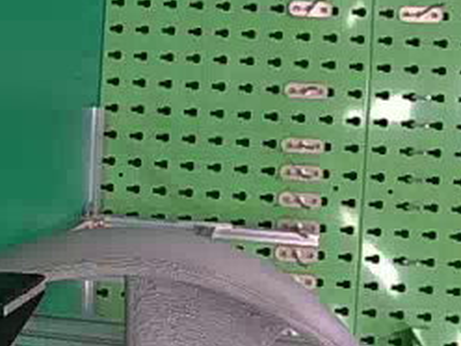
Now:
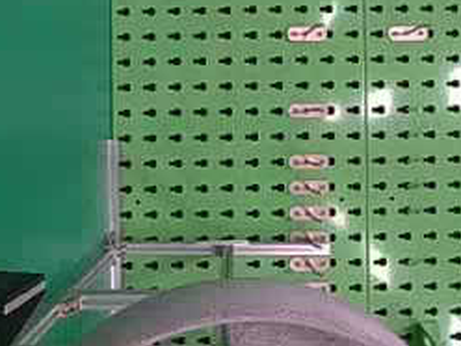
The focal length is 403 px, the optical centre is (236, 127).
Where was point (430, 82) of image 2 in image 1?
[441, 69]
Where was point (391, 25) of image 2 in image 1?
[402, 4]
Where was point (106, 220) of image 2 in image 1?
[86, 190]
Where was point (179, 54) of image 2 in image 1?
[174, 23]
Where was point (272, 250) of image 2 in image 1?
[256, 236]
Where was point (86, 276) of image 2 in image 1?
hidden
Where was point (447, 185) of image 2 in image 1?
[452, 181]
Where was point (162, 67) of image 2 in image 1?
[155, 36]
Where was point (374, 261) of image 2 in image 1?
[366, 257]
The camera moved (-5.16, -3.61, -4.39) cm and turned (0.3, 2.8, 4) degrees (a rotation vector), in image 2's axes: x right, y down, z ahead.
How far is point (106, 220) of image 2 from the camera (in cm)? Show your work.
Same point in image 1: (86, 190)
Lens distortion: small
With the camera's turn undone = (86, 190) rotated by (-0.3, -2.8, -4) degrees = (68, 205)
Parallax in x = 68 - 106 = -38 px
Pixels from centre = 68 - 236 = -168 px
Depth = (focal length * move right - pixels from centre * move ahead) / parallax = (403 * (-5.16) - (-168) * (-4.39)) / (-38) = (-2079.48 - 737.52) / (-38) = -2817 / (-38) = 74.1 cm
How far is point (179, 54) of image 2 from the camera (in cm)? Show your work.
Same point in image 1: (174, 23)
Lens distortion: small
With the camera's turn undone = (174, 23) rotated by (-0.3, -2.8, -4) degrees = (147, 30)
Parallax in x = 147 - 179 = -32 px
Pixels from centre = 147 - 236 = -89 px
Depth = (focal length * move right - pixels from centre * move ahead) / parallax = (403 * (-5.16) - (-89) * (-4.39)) / (-32) = (-2079.48 - 390.71) / (-32) = -2470.19 / (-32) = 77.2 cm
